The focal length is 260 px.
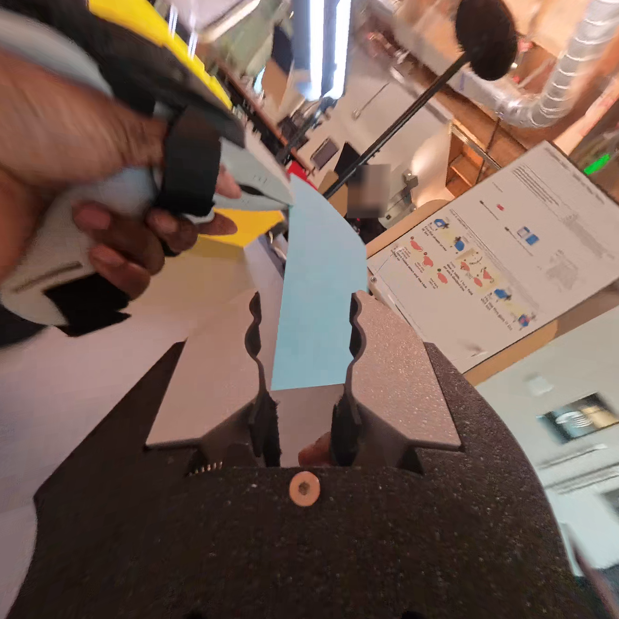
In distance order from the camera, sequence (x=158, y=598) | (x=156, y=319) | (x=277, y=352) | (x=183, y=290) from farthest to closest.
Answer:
(x=183, y=290)
(x=156, y=319)
(x=277, y=352)
(x=158, y=598)

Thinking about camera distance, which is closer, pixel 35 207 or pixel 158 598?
pixel 158 598

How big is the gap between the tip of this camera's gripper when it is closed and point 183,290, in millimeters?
229

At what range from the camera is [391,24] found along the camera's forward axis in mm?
3112

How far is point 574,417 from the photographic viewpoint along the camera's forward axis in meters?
3.58

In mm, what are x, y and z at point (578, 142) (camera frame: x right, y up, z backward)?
(1949, 1207, -1879)

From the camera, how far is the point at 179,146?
0.11 meters

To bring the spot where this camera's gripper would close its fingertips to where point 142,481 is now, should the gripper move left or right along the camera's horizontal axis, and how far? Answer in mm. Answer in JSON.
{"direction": "left", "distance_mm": 33}

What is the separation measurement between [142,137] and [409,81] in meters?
5.42

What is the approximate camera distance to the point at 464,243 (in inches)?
19.98

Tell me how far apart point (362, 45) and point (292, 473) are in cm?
654.0

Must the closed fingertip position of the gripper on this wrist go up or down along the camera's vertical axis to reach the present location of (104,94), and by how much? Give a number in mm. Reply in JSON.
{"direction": "up", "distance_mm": 73}

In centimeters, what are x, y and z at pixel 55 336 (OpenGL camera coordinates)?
(-18.0, -1.9, -18.5)

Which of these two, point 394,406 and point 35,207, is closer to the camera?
point 394,406

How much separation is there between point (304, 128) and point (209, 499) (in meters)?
1.06

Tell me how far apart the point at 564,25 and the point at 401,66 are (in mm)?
2284

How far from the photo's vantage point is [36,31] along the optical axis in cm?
8.3

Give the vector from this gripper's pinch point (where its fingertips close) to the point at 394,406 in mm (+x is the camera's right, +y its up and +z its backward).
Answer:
(25, -35, 74)

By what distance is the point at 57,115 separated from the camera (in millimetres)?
86

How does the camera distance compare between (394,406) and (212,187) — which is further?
(212,187)

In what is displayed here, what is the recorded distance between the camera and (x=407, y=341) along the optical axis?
3.67 inches

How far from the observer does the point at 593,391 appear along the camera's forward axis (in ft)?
11.52

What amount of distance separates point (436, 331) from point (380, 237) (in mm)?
219

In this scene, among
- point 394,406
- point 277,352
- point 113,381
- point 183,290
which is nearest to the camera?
point 394,406

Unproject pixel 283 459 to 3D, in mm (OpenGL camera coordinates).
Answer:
(-28, -161, -279)

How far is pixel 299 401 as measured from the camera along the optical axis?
0.36 m

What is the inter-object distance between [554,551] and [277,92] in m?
3.06
